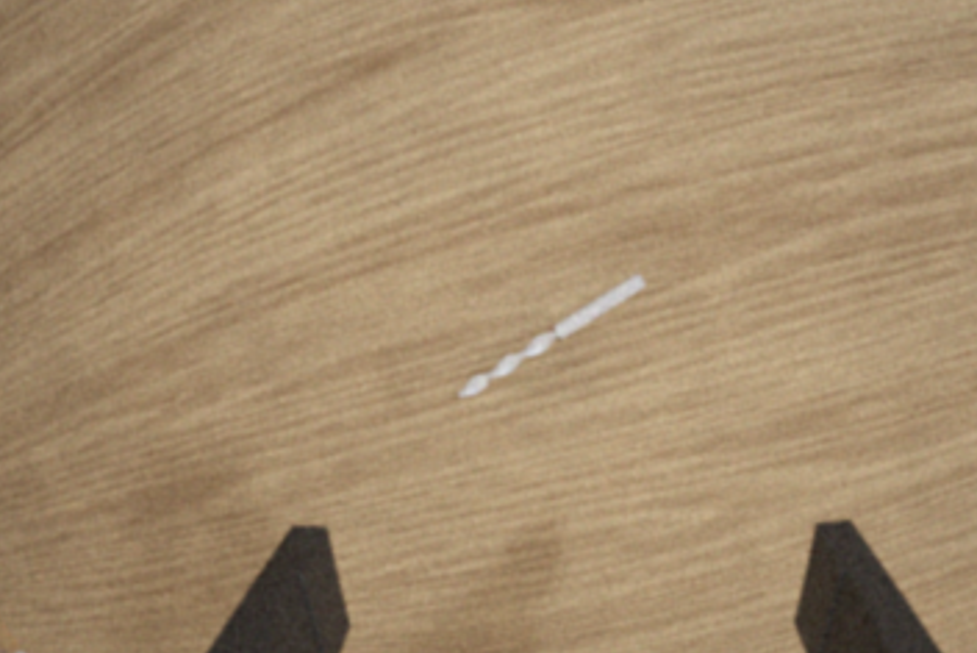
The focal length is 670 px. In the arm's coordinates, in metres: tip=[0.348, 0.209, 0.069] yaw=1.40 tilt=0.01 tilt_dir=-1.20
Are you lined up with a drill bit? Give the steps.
Drill bit: pixel (562, 332)
Spot straight below the gripper: (573, 376)
Offset right in the image ~ -0.004 m
Offset up in the image ~ 0.016 m
Image right, in the arm's axes = (cos(yaw), sin(yaw)) = (cos(1.40), sin(1.40)) = (0.170, 0.985)
Image up, in the arm's axes = (-sin(yaw), cos(yaw)) = (-0.985, 0.170)
Move = offset right * image right + offset up * image up = -0.004 * (0.170, 0.985) + 0.016 * (-0.985, 0.170) = (-0.016, -0.001) m
Goal = tip + move = (0.348, 0.209) + (-0.016, -0.001) = (0.332, 0.208) m
Length of the move = sqrt((-0.016)**2 + (-0.001)**2) = 0.016 m
Lined up (within 0.02 m)? 0.016 < 0.02, so yes
